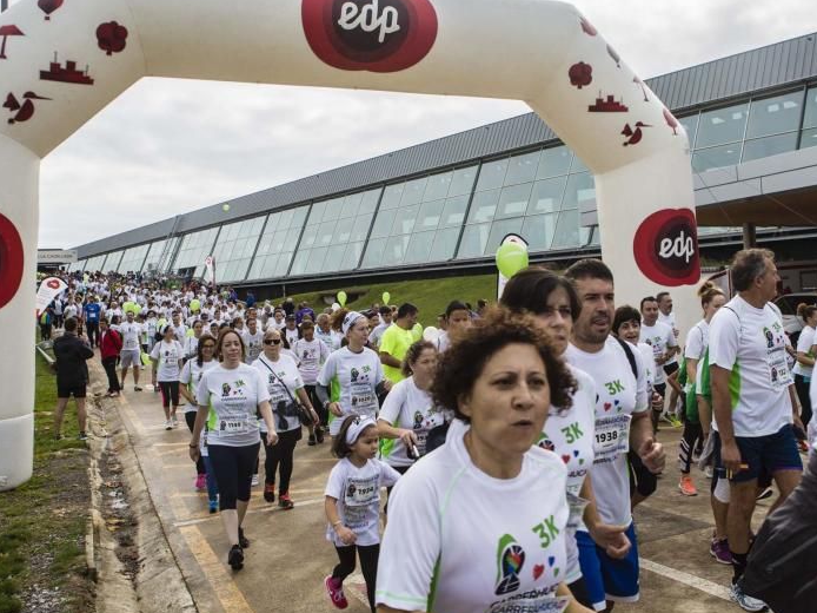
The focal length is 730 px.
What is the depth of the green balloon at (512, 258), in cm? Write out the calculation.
Endpoints: (511, 238), (511, 278)
Physical size ≈ 32.8 cm
Size in the image = 278 - 238 = 40 px
Depth = focal length * physical size / size in the image = 730 * 32.8 / 40 = 598.6 cm
